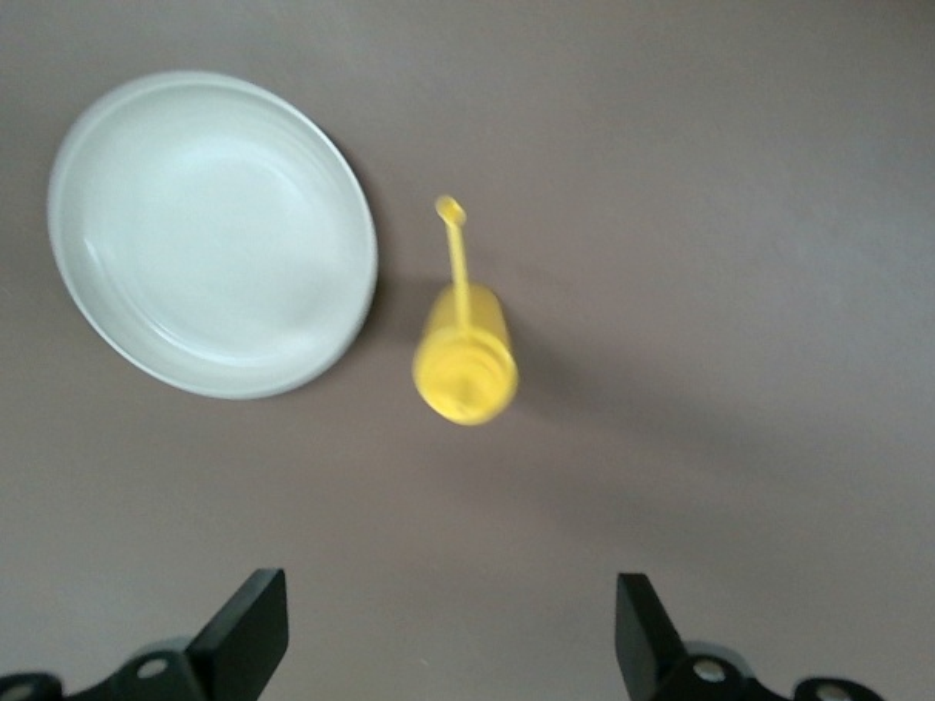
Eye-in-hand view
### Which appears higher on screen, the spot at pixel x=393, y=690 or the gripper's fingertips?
The gripper's fingertips.

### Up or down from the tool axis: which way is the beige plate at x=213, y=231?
Up.

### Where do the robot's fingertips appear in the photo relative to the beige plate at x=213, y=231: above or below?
Below.

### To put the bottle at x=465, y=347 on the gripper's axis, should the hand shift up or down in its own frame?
Up.

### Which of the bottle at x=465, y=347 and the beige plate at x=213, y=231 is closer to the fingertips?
The bottle.

